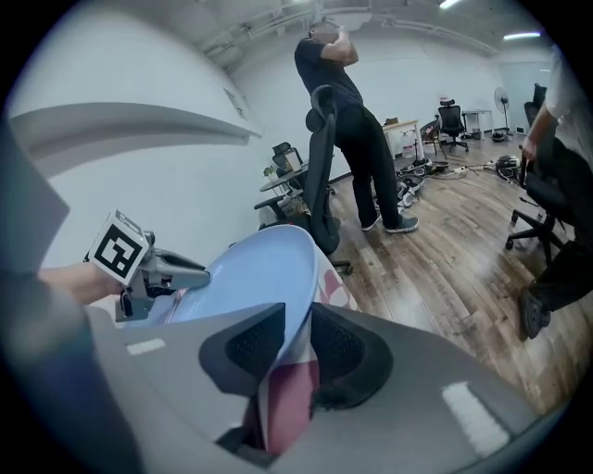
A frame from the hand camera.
**If you stretched a string from point (376, 248) straight to point (298, 130), how long would it be?**
Approx. 2462 millimetres

**Do you think point (416, 247) or point (413, 142) is closer to the camera?**
Point (416, 247)

**Straight-line distance, point (413, 142) to point (193, 233)?**
Approx. 3557 millimetres

**Measure point (416, 247) to point (230, 174), straight line.**
Approx. 1646 millimetres

